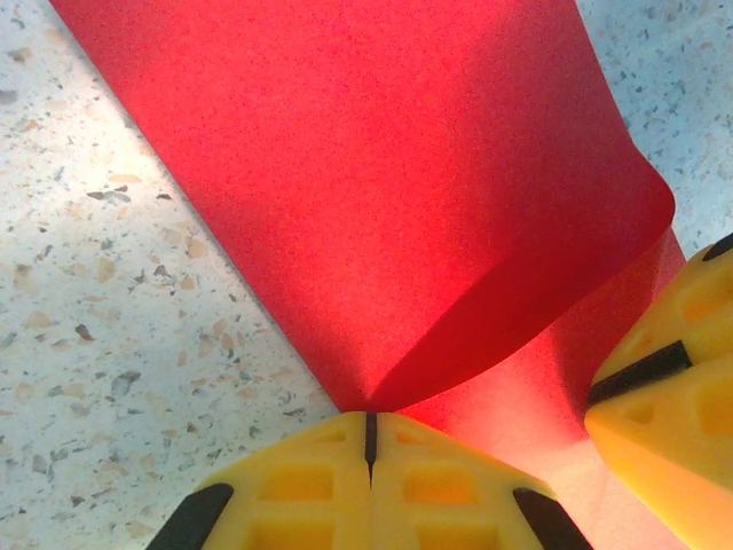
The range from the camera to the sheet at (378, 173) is 9.1 cm.
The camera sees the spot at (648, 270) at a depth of 10.5 cm.
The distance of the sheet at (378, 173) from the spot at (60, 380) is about 7.2 cm.
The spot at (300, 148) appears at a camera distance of 8.7 cm.
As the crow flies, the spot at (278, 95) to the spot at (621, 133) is 8.0 cm.
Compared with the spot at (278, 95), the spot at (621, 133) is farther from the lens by 2.0 cm.
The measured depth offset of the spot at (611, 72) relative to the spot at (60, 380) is 2.4 cm.
